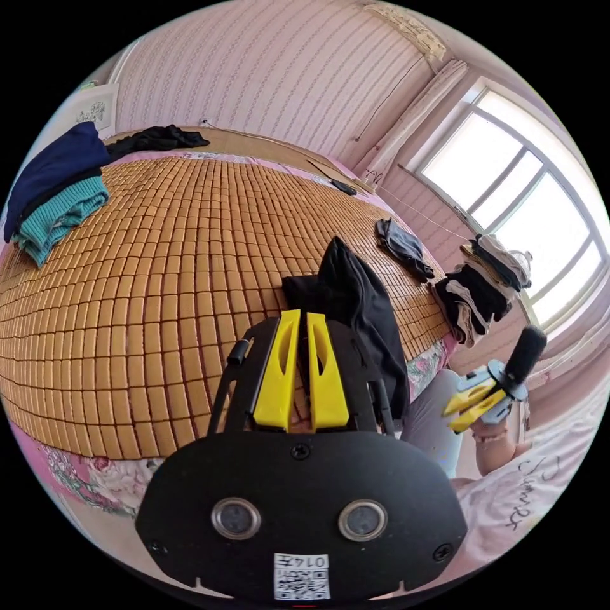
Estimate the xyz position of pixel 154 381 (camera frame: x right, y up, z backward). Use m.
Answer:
(-0.173, -0.080, -0.150)

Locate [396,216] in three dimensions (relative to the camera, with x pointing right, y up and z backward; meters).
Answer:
(0.650, 0.682, -1.093)

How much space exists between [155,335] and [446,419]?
62.8 centimetres

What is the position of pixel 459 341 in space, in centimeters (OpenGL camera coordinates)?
(56.8, -11.3, -51.5)

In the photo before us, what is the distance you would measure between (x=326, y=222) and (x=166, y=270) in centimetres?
45.6

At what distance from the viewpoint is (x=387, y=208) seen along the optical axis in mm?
1096

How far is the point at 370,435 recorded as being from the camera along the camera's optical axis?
0.161 ft

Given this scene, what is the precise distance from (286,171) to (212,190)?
459 mm

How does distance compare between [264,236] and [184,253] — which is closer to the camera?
[184,253]

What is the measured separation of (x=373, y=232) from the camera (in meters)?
0.664

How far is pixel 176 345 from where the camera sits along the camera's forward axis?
7.16 inches

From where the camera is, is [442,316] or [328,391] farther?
[442,316]

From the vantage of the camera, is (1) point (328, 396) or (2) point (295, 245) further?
(2) point (295, 245)

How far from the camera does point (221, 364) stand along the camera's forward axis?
198 mm

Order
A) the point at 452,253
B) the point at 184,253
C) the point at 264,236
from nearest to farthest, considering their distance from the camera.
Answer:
the point at 184,253
the point at 264,236
the point at 452,253

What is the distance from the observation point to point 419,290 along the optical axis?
0.569 m

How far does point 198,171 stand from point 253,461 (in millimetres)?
695

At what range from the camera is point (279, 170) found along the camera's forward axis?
0.640 m

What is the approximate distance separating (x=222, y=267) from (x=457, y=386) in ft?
2.129

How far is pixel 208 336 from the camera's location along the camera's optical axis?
207 mm

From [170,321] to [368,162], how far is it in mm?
2281

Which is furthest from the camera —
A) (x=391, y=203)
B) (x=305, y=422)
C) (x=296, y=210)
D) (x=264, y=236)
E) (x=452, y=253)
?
(x=391, y=203)

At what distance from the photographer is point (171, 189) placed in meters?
0.311
